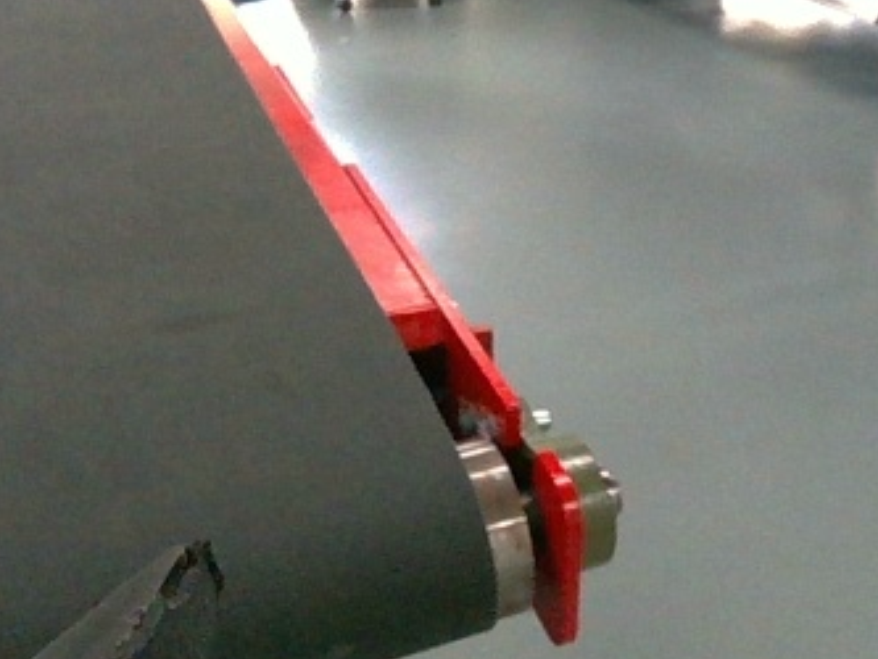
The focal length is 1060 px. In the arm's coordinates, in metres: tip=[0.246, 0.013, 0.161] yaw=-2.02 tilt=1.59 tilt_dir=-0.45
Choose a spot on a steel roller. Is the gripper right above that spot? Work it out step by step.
Steel roller: pixel (499, 517)
Spot straight below the gripper: below the image
Error right in the image ≈ -0.029 m
Error up in the image ≈ 0.293 m
Image right, in the arm's axes = (cos(yaw), sin(yaw)) = (cos(-2.02), sin(-2.02)) = (-0.434, -0.901)
Image up, in the arm's axes = (-sin(yaw), cos(yaw)) = (0.901, -0.434)
Move = error right · image right + error up · image up = -0.029 · (-0.434, -0.901) + 0.293 · (0.901, -0.434) = (0.277, -0.101) m
New position = tip + move = (0.246, 0.013) + (0.277, -0.101) = (0.523, -0.088) m
Length of the move = √(0.277² + (-0.101)²) = 0.295 m
Lined up (within 0.02 m)? 0.295 ≥ 0.02, so no
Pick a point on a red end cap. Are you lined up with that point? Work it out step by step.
Red end cap: pixel (560, 539)
Spot straight below the gripper: below the image
Error right in the image ≈ -0.003 m
Error up in the image ≈ 0.287 m
Image right, in the arm's axes = (cos(yaw), sin(yaw)) = (cos(-2.02), sin(-2.02)) = (-0.434, -0.901)
Image up, in the arm's axes = (-sin(yaw), cos(yaw)) = (0.901, -0.434)
Move = error right · image right + error up · image up = -0.003 · (-0.434, -0.901) + 0.287 · (0.901, -0.434) = (0.260, -0.122) m
New position = tip + move = (0.246, 0.013) + (0.260, -0.122) = (0.506, -0.109) m
Length of the move = √(0.260² + (-0.122)²) = 0.287 m
Lined up (within 0.02 m)? 0.287 ≥ 0.02, so no
